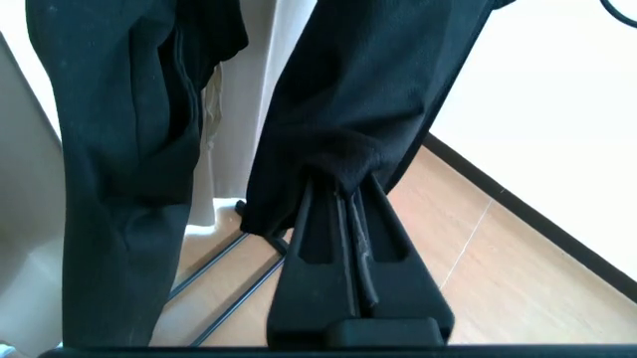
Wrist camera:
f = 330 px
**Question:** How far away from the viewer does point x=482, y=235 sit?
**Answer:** 1.46 m

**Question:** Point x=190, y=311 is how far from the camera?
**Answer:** 1.00 m

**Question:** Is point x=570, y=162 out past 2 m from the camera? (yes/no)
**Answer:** no

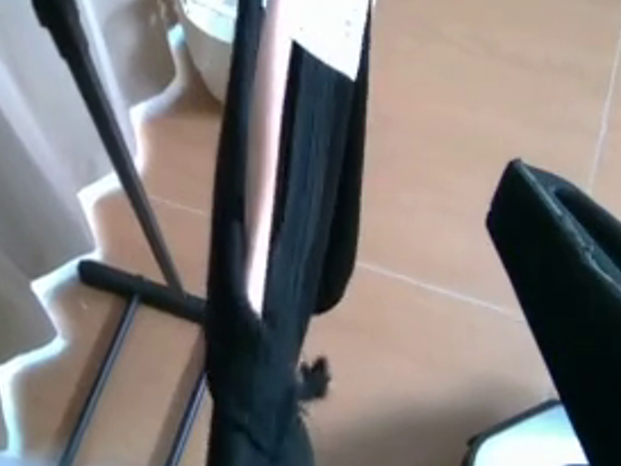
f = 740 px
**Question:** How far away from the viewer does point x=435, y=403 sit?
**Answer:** 1.23 m

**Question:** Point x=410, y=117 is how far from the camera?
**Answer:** 1.43 m

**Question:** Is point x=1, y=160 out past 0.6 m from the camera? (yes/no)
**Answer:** yes

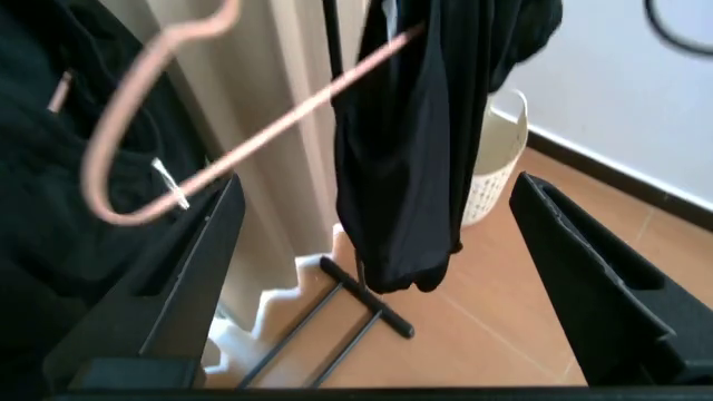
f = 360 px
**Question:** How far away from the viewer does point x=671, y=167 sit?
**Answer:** 1.22 m

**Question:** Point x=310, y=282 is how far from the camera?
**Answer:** 1.26 m

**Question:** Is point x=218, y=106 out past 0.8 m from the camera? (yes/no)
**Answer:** no

